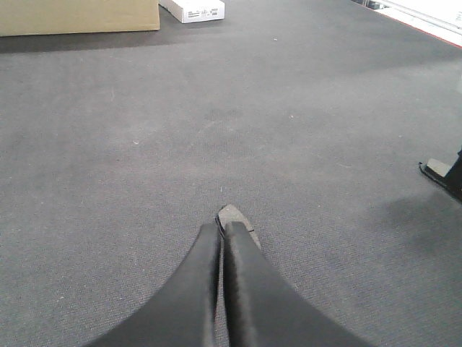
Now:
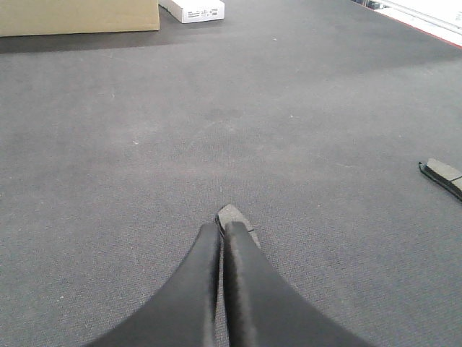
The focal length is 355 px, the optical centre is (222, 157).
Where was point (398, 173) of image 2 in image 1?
[399, 173]
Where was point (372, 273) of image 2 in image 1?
[373, 273]
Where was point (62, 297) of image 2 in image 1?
[62, 297]
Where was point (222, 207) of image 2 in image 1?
[222, 207]
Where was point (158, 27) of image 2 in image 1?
[158, 27]
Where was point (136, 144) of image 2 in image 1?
[136, 144]
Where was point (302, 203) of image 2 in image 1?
[303, 203]
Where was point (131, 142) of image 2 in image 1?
[131, 142]
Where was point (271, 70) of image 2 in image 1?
[271, 70]
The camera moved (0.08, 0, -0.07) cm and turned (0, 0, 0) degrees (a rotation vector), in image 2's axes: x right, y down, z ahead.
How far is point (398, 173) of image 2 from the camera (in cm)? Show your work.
Same point in image 1: (399, 173)
Lens distortion: small
Corrected for the turn = (399, 173) rotated by (0, 0, 0) degrees = (399, 173)
Disparity in x = 399 - 398 = 1 px, too small to triangulate
Estimated depth ≈ 51.7 cm
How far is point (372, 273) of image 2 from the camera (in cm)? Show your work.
Same point in image 1: (373, 273)
Lens distortion: small
Corrected for the turn = (373, 273) rotated by (0, 0, 0) degrees = (373, 273)
Disparity in x = 373 - 372 = 1 px, too small to triangulate
Estimated depth ≈ 37.9 cm
